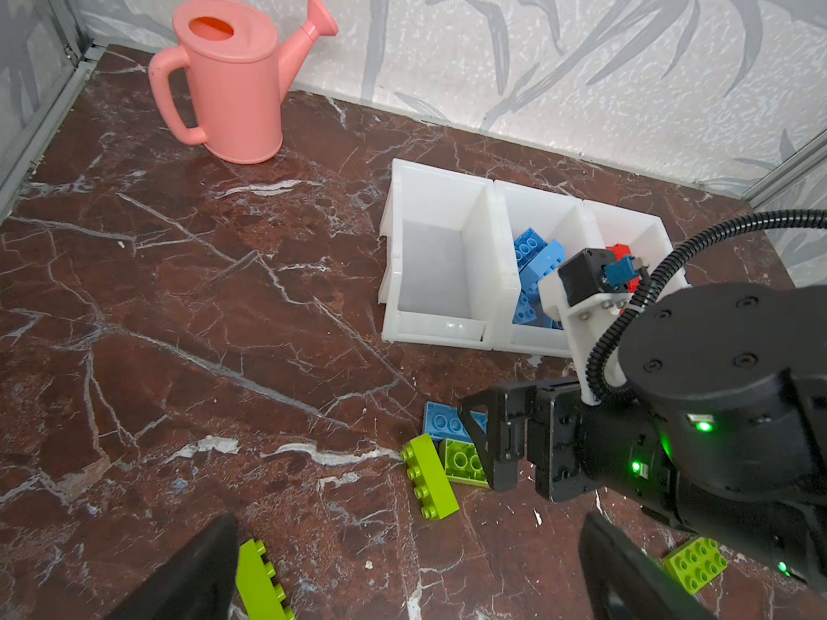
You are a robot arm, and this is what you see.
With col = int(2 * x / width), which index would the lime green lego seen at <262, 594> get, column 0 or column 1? column 0
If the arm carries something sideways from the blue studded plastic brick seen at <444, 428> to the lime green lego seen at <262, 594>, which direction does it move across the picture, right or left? left
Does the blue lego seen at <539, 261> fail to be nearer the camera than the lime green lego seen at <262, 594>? yes
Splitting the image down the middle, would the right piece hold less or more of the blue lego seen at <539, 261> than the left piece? more
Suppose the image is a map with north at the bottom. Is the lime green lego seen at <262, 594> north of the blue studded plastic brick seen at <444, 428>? yes
